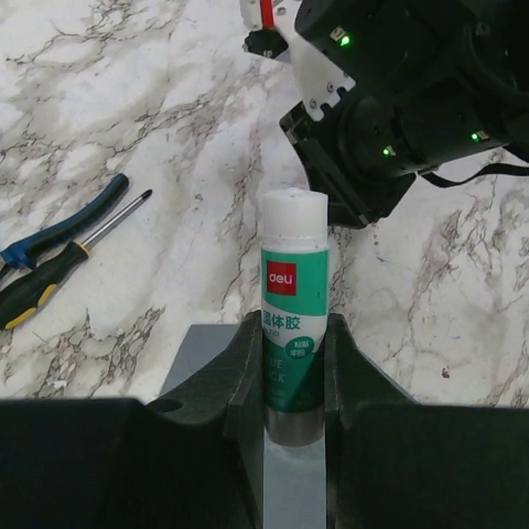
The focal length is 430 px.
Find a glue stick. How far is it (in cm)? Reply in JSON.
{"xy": [294, 250], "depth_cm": 11.3}
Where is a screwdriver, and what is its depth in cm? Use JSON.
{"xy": [24, 297], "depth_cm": 31.0}
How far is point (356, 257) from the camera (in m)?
0.41
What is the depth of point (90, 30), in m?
0.41
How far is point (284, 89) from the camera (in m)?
0.44
